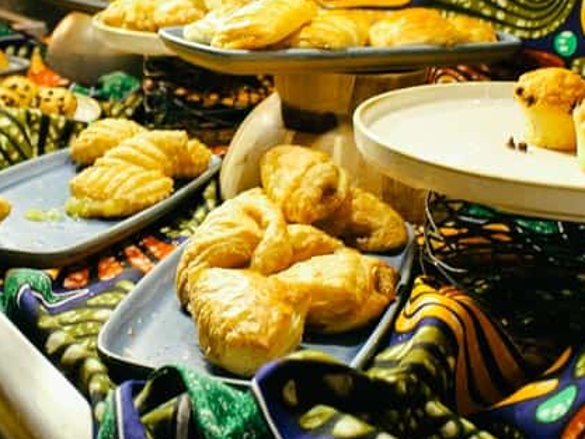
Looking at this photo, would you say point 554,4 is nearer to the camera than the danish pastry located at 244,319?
no
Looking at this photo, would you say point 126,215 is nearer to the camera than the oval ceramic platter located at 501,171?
no
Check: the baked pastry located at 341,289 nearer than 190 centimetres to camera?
yes
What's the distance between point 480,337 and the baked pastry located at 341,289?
~128 millimetres
